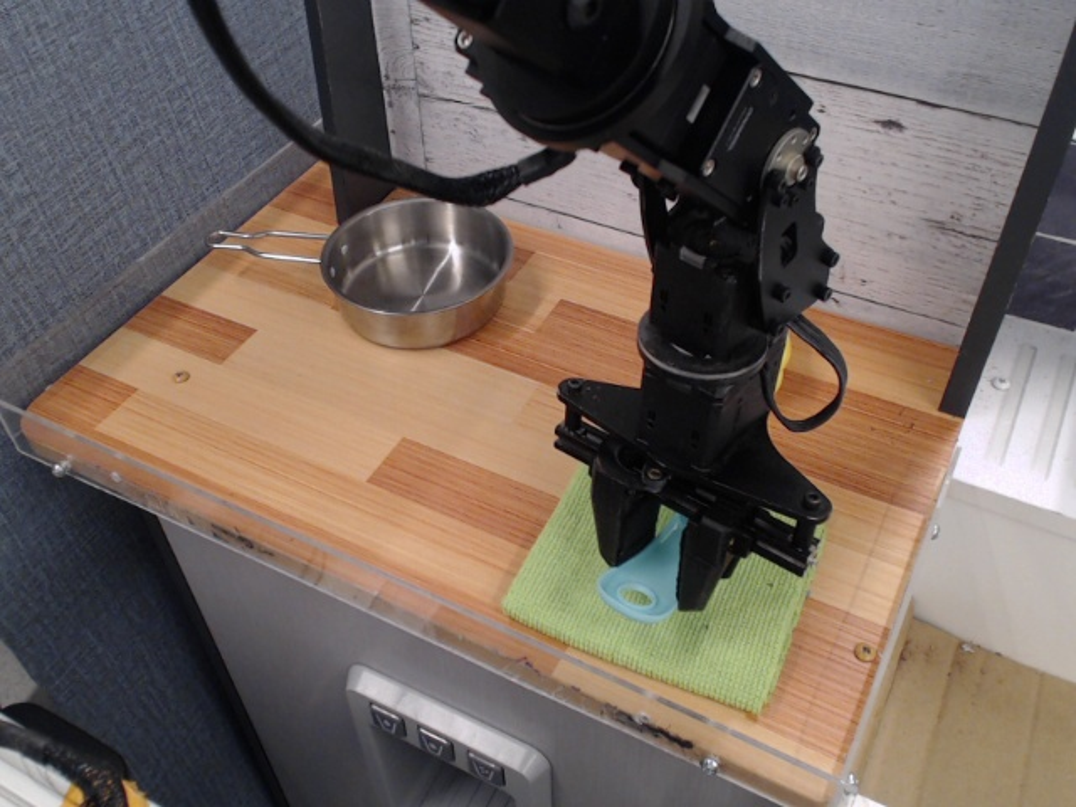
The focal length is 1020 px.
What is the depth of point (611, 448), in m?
0.36
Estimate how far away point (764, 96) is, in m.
0.24
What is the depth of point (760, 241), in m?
0.27
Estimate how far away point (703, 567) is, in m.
0.35
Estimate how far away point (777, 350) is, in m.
0.34
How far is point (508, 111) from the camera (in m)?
0.22
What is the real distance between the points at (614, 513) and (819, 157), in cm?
15.0
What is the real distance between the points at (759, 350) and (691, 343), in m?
0.02
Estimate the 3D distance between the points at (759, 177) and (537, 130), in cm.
7.1
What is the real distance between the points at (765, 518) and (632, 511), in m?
0.05
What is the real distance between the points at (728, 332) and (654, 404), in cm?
4.2
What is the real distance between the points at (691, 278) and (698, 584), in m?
0.12
